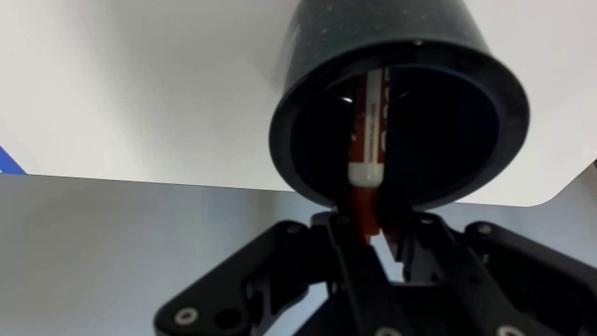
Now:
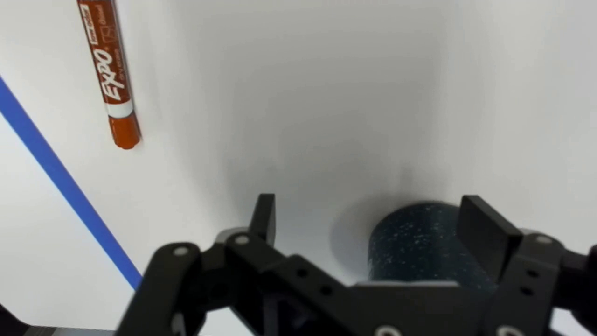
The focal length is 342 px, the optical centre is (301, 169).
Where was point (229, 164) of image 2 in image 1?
out of view
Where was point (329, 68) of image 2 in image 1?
out of view
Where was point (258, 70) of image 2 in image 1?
out of view
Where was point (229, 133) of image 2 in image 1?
out of view
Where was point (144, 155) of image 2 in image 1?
out of view
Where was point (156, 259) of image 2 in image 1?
on the gripper
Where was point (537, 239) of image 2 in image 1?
on the gripper
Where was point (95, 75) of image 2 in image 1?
out of view
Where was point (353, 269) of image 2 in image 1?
[265, 71]
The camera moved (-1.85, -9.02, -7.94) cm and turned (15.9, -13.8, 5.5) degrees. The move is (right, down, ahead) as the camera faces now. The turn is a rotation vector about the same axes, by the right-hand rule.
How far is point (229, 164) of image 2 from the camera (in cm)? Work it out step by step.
In image 1: out of view, so can't triangulate
Depth by eye ~ 25.8 cm
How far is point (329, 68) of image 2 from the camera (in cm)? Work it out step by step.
In image 1: out of view, so can't triangulate
Depth by eye ~ 20.3 cm
